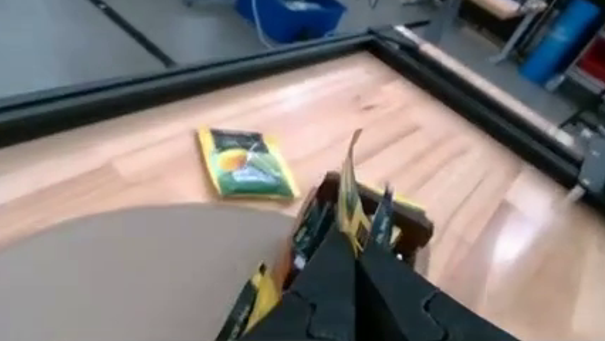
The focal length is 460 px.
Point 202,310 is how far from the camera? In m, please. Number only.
0.241
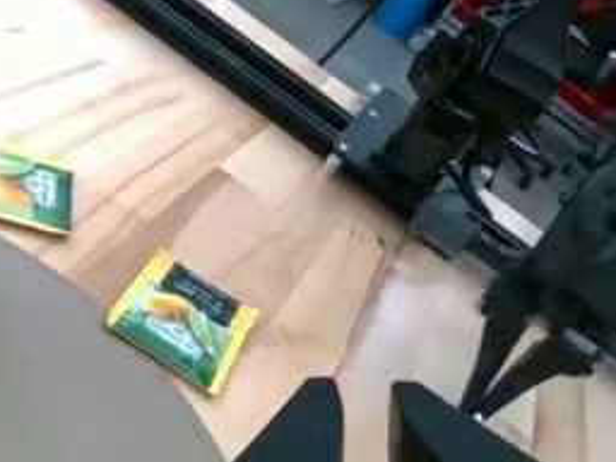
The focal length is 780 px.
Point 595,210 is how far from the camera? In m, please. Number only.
0.413
